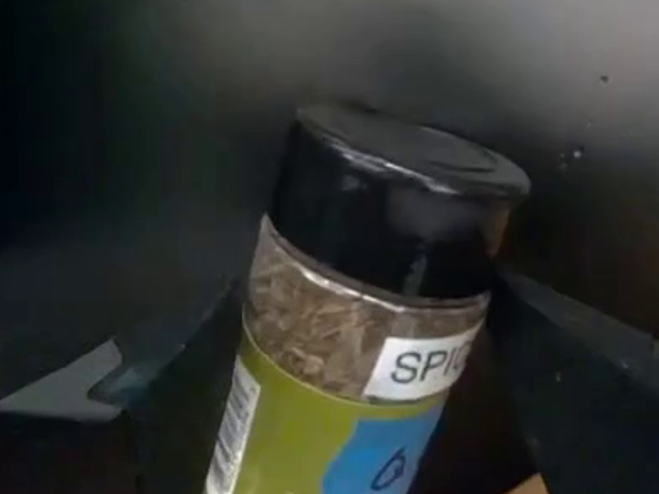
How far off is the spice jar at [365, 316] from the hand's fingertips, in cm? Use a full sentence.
From the fingertips, the distance to the spice jar at [365, 316] comes to 2.6 centimetres.

